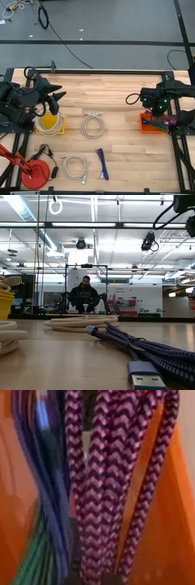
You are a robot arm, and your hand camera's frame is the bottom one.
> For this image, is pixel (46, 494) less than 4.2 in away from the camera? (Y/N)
N.
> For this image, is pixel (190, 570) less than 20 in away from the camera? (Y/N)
Y.
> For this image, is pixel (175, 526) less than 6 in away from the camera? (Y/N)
N.
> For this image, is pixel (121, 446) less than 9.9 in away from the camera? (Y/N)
Y.
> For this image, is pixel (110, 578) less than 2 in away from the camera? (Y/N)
N.
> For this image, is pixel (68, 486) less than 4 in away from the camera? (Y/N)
N.
